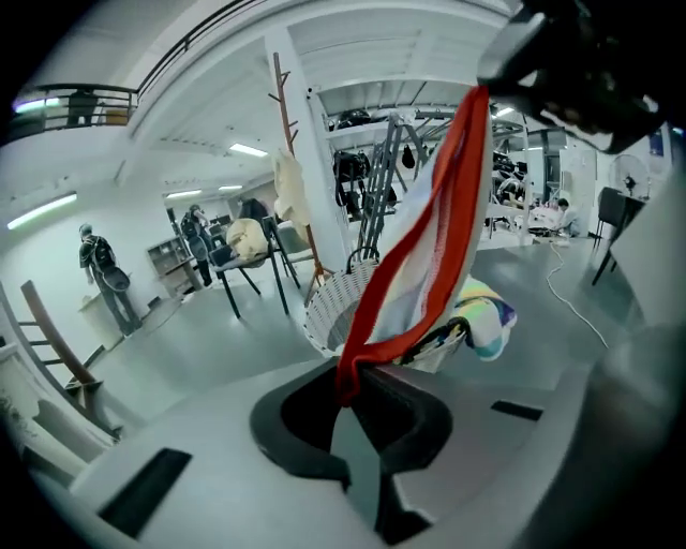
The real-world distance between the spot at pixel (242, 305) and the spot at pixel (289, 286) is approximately 47 cm.
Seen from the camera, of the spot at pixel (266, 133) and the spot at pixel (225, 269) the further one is the spot at pixel (266, 133).
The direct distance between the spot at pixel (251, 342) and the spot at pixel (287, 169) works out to 105 cm.
